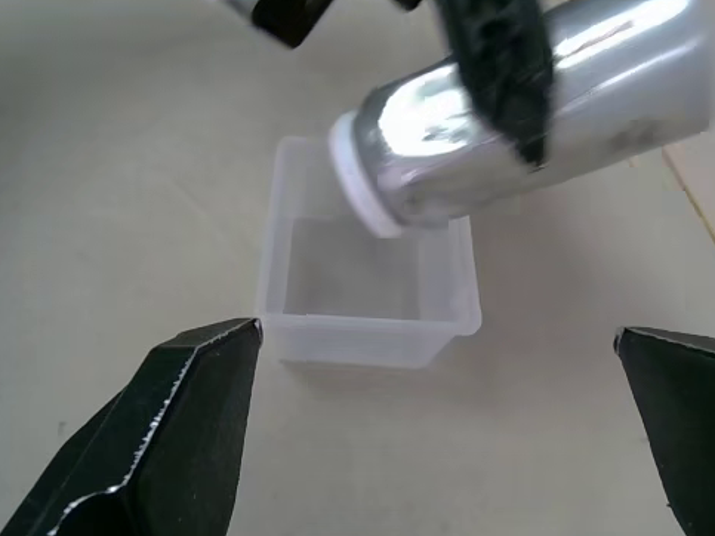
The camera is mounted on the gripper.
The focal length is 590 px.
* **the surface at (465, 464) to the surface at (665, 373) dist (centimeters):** 14.4
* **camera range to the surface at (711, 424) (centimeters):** 7.3
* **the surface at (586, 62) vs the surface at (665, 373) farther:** surface at (586, 62)
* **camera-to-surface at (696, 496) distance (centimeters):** 7.7
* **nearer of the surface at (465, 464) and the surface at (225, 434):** surface at (225, 434)
